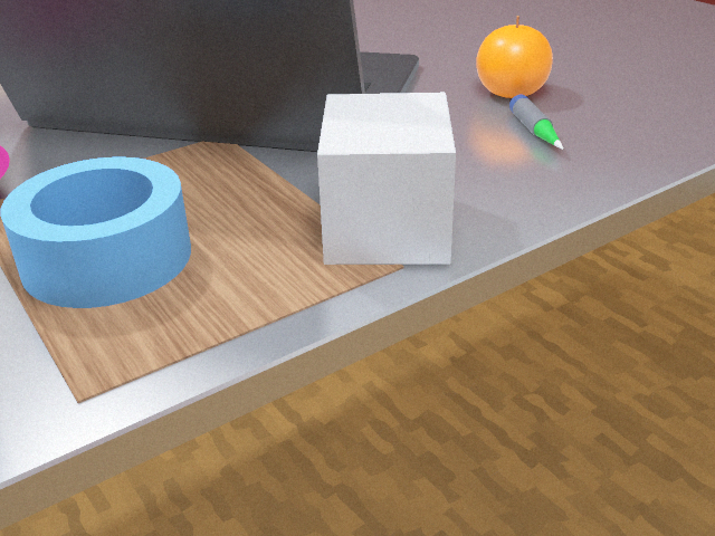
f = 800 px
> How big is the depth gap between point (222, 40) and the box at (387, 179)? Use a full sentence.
Relative to the camera, point (222, 40) is deeper than the box at (387, 179) by 0.108 m.
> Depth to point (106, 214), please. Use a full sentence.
In this image, the depth of point (106, 214) is roughly 0.554 m.
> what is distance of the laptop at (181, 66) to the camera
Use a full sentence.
The distance between the lens and the laptop at (181, 66) is 0.619 m.
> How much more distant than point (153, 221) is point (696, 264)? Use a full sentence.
The difference in camera distance, point (696, 264) minus point (153, 221), is 1.703 m.
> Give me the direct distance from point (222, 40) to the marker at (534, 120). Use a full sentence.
The direct distance between point (222, 40) and the marker at (534, 120) works out to 0.263 m.
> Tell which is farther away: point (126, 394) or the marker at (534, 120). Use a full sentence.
When point (126, 394) and the marker at (534, 120) are compared by camera distance, the farther is the marker at (534, 120).
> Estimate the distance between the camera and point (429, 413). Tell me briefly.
In camera coordinates, point (429, 413) has a depth of 1.727 m.
